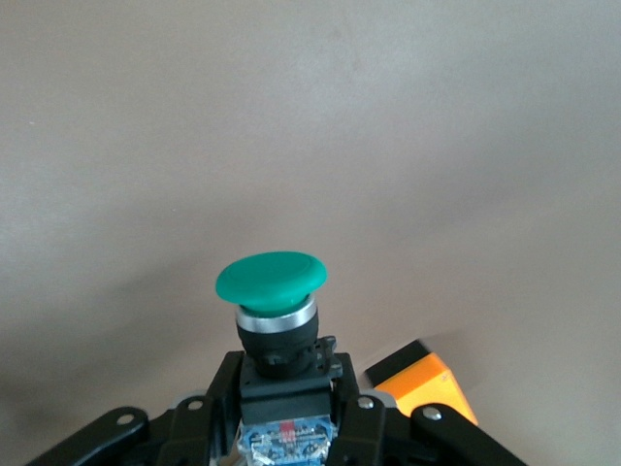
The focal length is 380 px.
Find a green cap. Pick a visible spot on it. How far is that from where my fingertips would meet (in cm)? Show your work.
Where the fingertips would meet: pixel (288, 371), depth ≈ 16.4 cm
Green cap: pixel (268, 283), depth ≈ 12.6 cm
Forward = object depth - fingertip depth = 12.6 - 16.4 = -3.8 cm
Right of the fingertips ≈ -0.4 cm
Down from the fingertips ≈ -4.3 cm
Straight-line distance = √(forward² + right² + down²) = √((-3.8)² + (-0.4)² + (-4.3)²) = 5.8 cm
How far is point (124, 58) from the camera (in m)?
0.31
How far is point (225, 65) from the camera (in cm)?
32.2
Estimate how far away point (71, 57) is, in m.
0.30
